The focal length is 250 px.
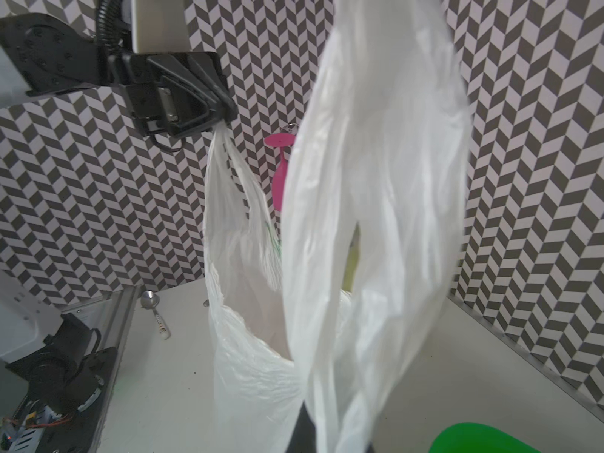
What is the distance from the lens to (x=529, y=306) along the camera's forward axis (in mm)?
404

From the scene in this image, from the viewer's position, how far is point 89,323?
1.939 ft

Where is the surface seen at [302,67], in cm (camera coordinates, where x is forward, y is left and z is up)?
(64.2, -0.3, 36.7)

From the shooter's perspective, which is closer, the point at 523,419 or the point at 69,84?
the point at 69,84

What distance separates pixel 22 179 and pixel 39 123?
11.9 cm

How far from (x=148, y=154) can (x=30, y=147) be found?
205mm

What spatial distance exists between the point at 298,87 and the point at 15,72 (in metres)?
0.513

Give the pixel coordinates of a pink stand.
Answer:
(280, 165)

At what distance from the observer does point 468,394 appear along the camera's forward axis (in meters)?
0.401

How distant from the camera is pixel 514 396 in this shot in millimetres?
392

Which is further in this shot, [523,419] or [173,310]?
[173,310]

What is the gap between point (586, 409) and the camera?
1.147ft

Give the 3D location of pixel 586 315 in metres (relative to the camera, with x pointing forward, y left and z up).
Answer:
(0.334, -0.402, -0.117)

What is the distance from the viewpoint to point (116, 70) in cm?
23.9

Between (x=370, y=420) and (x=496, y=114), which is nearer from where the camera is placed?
(x=370, y=420)

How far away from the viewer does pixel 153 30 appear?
235mm

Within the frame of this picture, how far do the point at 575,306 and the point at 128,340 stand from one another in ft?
2.634

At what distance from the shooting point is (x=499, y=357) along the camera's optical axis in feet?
1.482
